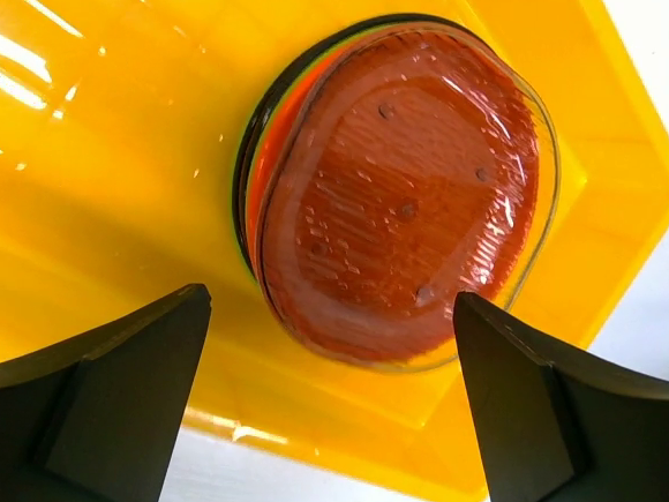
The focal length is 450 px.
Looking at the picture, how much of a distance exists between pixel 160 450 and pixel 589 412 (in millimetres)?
100

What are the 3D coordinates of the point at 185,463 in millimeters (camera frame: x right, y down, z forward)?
(-80, 113, 244)

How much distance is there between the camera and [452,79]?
18.3 cm

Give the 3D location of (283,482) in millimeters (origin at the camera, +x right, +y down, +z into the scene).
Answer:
(-31, 142, 279)

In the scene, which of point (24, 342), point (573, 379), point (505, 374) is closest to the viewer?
point (573, 379)

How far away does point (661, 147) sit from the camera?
9.79 inches

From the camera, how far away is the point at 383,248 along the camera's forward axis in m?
0.197

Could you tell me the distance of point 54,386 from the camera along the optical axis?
7.5 cm

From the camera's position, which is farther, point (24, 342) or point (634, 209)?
point (634, 209)

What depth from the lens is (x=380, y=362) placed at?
0.706ft

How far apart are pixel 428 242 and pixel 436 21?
0.301 ft

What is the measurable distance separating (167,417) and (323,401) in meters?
0.137

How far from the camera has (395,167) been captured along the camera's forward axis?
18.8 cm

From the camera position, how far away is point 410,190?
0.194 m

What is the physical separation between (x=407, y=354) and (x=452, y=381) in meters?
0.114

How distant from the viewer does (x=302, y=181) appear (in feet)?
0.564

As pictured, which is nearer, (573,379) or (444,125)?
(573,379)

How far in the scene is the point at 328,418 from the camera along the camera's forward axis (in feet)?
0.752

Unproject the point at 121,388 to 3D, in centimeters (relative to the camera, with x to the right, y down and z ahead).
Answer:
(-4.5, 2.9, 9.7)

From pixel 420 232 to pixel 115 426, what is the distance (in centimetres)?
14.3

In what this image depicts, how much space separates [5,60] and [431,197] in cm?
16.8

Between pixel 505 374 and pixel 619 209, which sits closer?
pixel 505 374

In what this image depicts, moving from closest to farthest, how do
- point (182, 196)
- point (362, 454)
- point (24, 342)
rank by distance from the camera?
point (24, 342) < point (182, 196) < point (362, 454)
